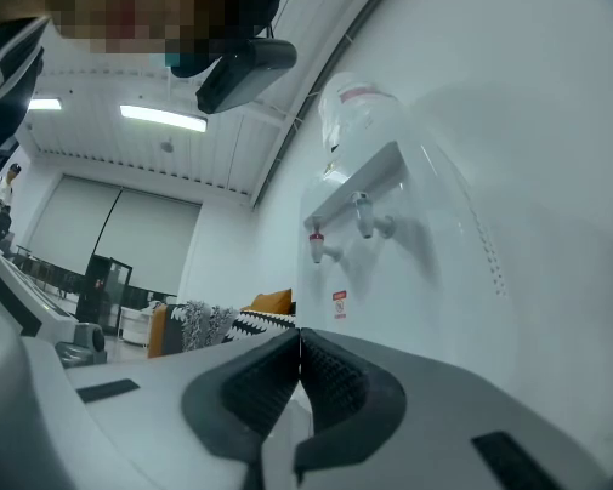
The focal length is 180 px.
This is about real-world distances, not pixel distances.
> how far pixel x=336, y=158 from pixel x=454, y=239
253mm
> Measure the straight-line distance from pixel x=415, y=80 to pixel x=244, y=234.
3058mm
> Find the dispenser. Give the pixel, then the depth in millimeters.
x=442, y=205, 142mm
